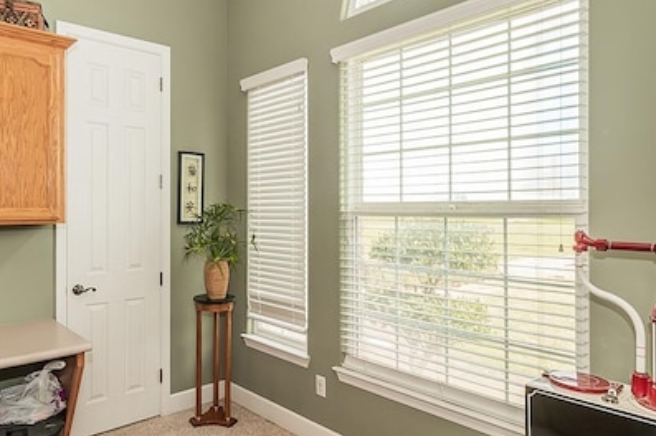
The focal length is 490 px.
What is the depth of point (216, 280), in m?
3.27
